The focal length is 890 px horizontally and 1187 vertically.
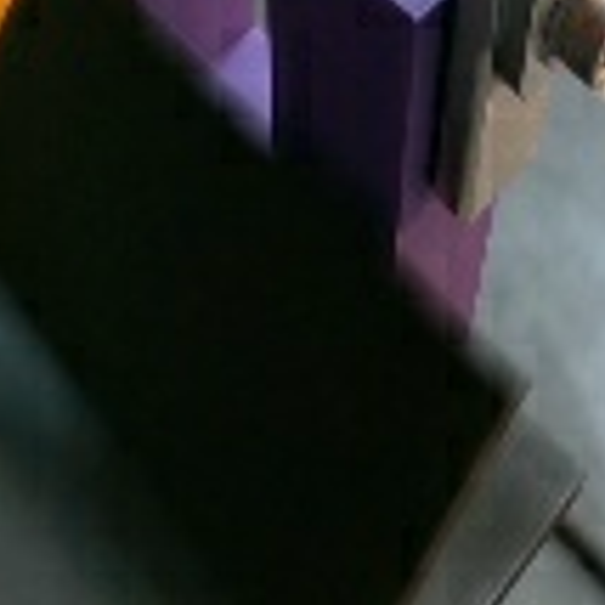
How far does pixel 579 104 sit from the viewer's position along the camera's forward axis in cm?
47.4

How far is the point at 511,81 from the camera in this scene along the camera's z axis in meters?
0.11

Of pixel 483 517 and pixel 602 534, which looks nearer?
pixel 483 517

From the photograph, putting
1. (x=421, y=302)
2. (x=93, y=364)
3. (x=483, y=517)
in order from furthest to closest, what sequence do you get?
(x=483, y=517) > (x=93, y=364) > (x=421, y=302)

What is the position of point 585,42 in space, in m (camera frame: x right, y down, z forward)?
(0.035, -0.024, 0.107)

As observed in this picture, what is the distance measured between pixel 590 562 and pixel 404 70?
0.864 feet

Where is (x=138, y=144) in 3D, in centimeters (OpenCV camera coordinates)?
(-2.9, -2.2, 16.1)

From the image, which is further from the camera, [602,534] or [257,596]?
[602,534]

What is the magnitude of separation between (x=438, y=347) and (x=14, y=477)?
0.06 metres

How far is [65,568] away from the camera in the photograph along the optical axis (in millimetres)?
119

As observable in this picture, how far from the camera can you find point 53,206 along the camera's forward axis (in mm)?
169

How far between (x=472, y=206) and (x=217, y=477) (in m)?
0.05

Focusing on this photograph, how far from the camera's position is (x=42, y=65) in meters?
0.17

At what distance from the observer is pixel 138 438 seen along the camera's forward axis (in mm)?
154

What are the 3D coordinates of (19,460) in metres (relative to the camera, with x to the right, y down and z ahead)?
(-0.041, 0.017, 0.131)

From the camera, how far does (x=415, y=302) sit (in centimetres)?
13.2

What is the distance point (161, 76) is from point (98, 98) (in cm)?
1.5

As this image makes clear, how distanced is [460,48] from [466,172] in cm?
1.5

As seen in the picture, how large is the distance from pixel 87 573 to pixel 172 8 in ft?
0.30

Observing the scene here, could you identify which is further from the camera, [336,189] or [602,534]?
[602,534]

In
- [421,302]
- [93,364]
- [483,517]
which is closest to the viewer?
[421,302]

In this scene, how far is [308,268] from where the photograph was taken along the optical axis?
0.463ft

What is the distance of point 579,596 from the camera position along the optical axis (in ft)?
0.99
